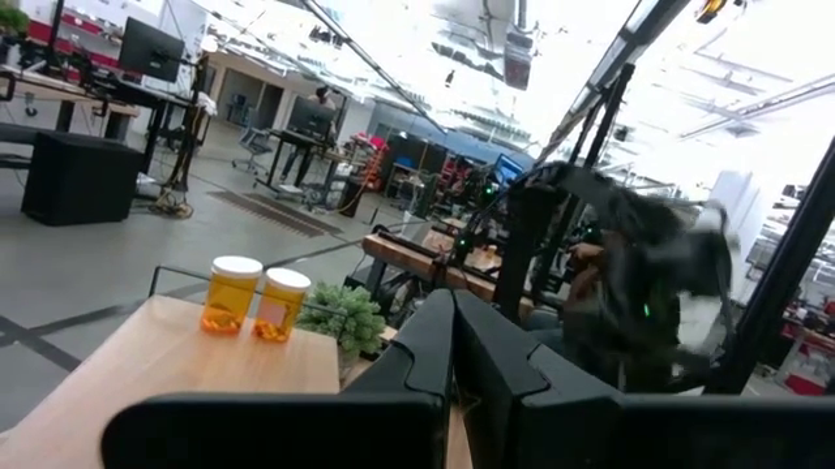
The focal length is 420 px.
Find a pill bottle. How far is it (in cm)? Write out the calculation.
Pixel: (236, 271)
Endpoints: (224, 331), (239, 257)
Size in the image = sqrt((239 - 224)**2 + (331 - 257)**2) = 76 px
Physical size ~ 7.6 cm
Depth = focal length * physical size / size in the image = 420 * 7.6 / 76 = 42.0 cm
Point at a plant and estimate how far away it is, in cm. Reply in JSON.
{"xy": [352, 325], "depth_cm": 63.9}
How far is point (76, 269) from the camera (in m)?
2.390
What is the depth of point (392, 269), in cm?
203.6
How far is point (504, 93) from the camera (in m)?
5.121
